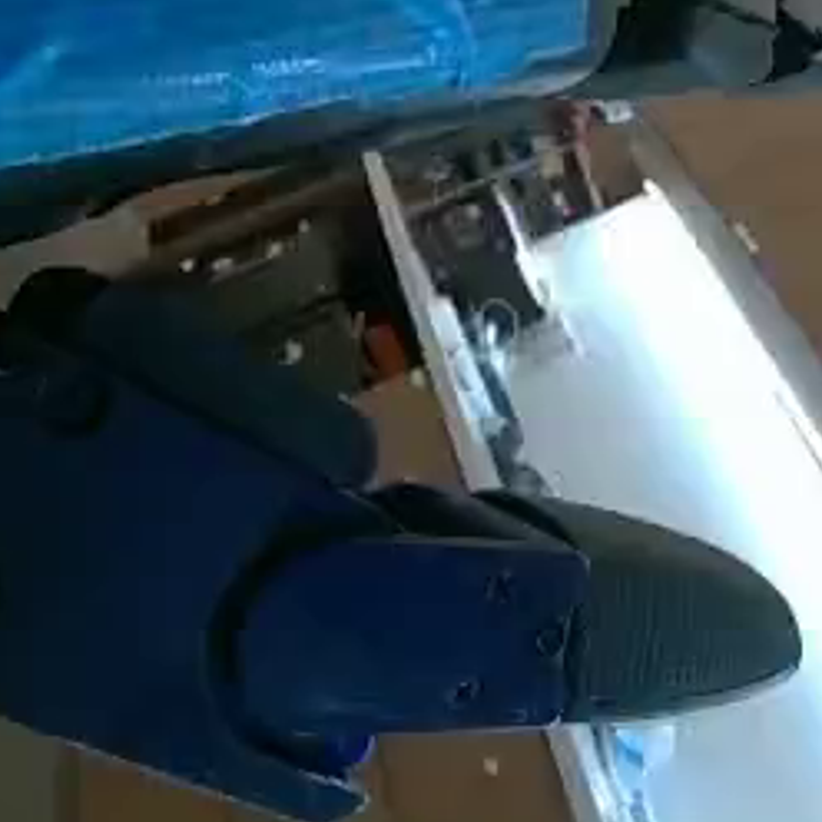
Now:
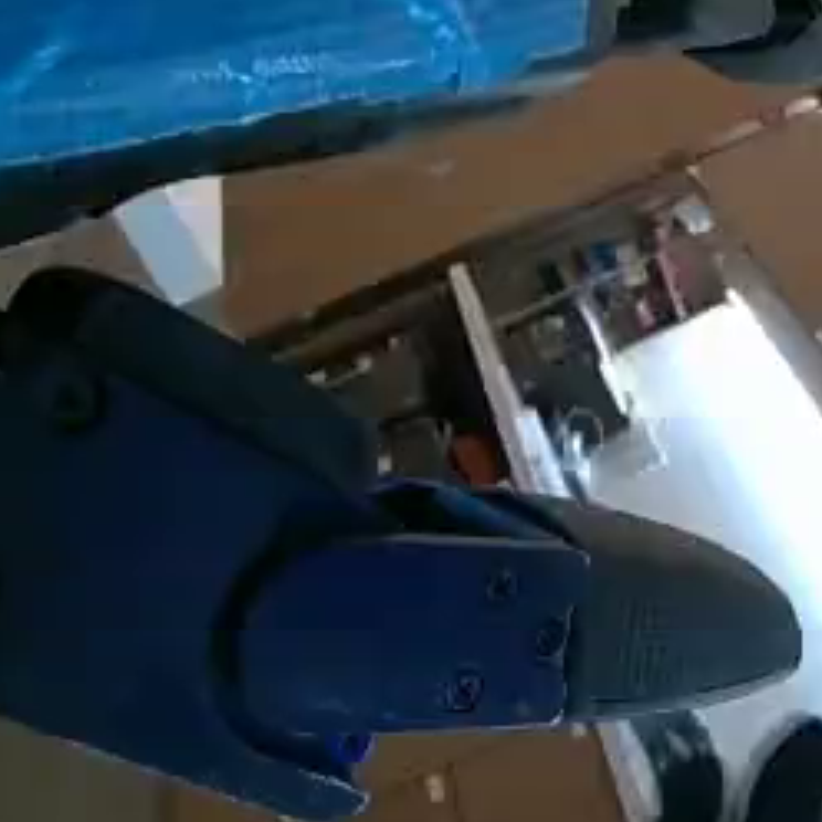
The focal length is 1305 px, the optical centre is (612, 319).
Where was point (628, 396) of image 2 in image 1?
[543, 286]
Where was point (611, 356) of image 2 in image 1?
[527, 247]
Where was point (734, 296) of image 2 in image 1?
[653, 189]
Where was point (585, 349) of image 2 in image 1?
[500, 239]
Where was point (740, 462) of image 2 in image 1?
[656, 355]
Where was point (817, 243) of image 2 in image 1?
[738, 136]
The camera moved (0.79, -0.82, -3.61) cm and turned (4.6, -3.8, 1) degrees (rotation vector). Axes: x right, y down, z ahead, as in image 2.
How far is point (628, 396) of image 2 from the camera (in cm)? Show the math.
Same point in image 1: (543, 286)
Lens distortion: small
Corrected for the turn = (543, 286) rotated by (-4.6, 3.8, -1) degrees = (630, 391)
Parallax in y = 391 − 396 = -5 px, too small to triangulate
Depth ≈ 327.2 cm
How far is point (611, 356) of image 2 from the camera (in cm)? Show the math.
Same point in image 1: (527, 247)
Lens distortion: small
Corrected for the turn = (527, 247) rotated by (-4.6, 3.8, -1) degrees = (613, 353)
Parallax in y = 353 − 356 = -3 px, too small to triangulate
Depth ≈ 339.0 cm
